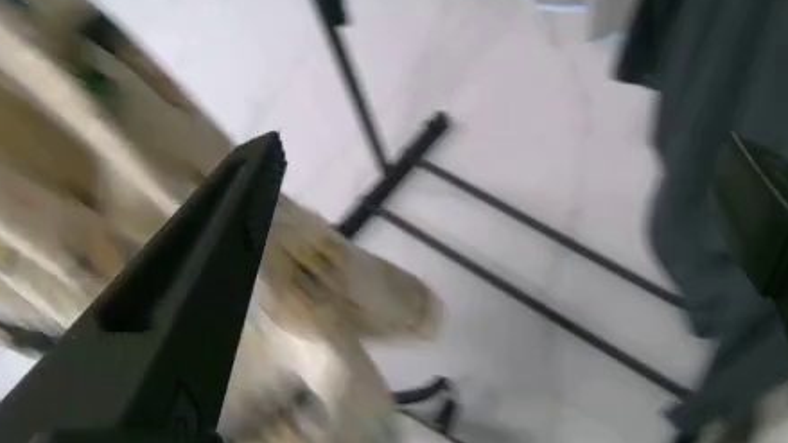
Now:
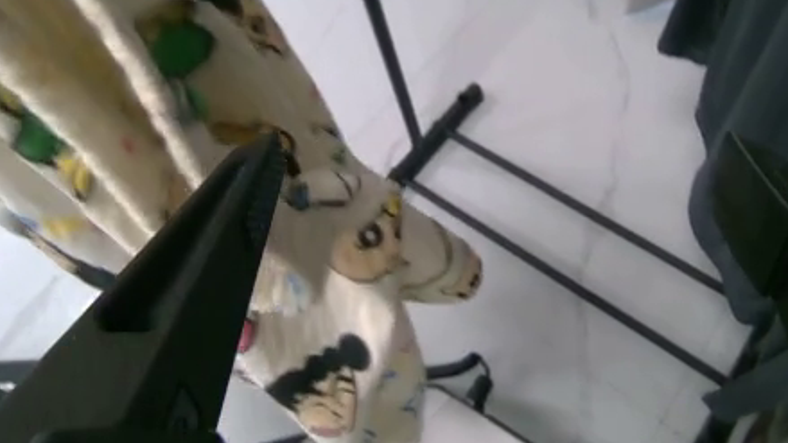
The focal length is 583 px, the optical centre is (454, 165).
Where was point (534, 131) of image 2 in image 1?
[499, 157]
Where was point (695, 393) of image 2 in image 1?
[660, 410]
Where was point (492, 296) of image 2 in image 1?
[461, 320]
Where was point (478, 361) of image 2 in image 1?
[442, 385]
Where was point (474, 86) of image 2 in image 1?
[440, 114]
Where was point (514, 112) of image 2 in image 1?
[481, 137]
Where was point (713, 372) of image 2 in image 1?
[678, 388]
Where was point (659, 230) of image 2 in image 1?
[620, 249]
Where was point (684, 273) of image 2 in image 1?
[646, 290]
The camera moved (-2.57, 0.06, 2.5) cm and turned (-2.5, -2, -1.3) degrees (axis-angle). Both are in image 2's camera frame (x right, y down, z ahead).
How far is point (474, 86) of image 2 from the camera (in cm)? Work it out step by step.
Match in image 1: (440, 114)
Lens distortion: small
With the camera's turn undone = (440, 114) rotated by (2.5, 2, 1.3) degrees = (462, 88)
Parallax in x = 462 - 474 = -12 px
Pixels from centre = 462 - 454 = 8 px
Depth = (focal length * move right - pixels from centre * move ahead) / parallax = (583 * (-2.57) - 8 * 2.5) / (-12) = (-1498.31 - 20) / (-12) = -1518.31 / (-12) = 126.5 cm
